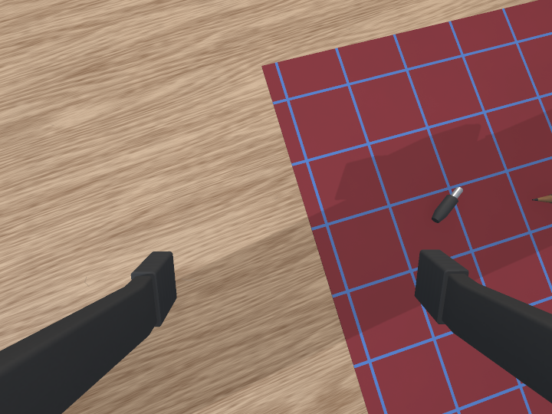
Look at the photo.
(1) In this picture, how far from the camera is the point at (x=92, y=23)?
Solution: 24.4 cm.
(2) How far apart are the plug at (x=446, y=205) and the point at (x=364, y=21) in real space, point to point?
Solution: 17.0 cm.
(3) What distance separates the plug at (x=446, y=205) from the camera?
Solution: 23.4 cm.
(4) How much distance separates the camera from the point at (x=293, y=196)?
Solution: 23.8 cm.
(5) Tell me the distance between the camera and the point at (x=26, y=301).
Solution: 21.6 cm.
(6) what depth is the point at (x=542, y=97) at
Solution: 26.2 cm.
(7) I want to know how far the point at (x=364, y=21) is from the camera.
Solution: 26.1 cm.
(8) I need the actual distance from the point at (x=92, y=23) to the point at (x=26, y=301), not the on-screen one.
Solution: 21.8 cm.
